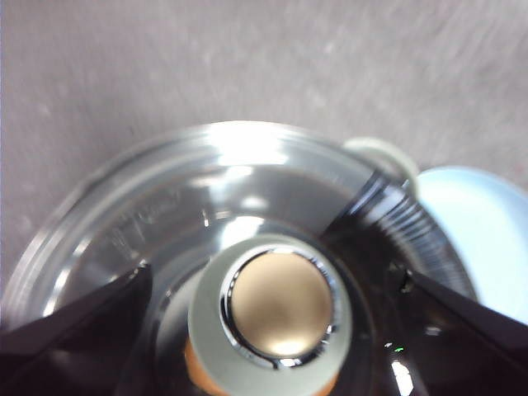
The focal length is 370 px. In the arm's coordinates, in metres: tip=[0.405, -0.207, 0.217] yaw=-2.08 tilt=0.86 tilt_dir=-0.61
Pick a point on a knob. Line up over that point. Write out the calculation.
Knob: at (280, 309)
Where the gripper would land: (265, 287)
Error right in the picture ≈ 0.006 m
Error up in the picture ≈ -0.008 m
Picture right, in the arm's axes = (cos(yaw), sin(yaw)) = (cos(-2.08), sin(-2.08)) = (-0.487, -0.873)
Picture up, in the arm's axes = (-sin(yaw), cos(yaw)) = (0.873, -0.487)
Move = error right · picture right + error up · picture up = 0.006 · (-0.487, -0.873) + (-0.008) · (0.873, -0.487) = (-0.010, -0.001) m
New position = tip + move = (0.405, -0.207) + (-0.010, -0.001) = (0.395, -0.208) m
Distance to move = √((-0.010)² + (-0.001)²) = 0.010 m
Lined up before the move (within 0.02 m)? 0.010 < 0.02, so yes
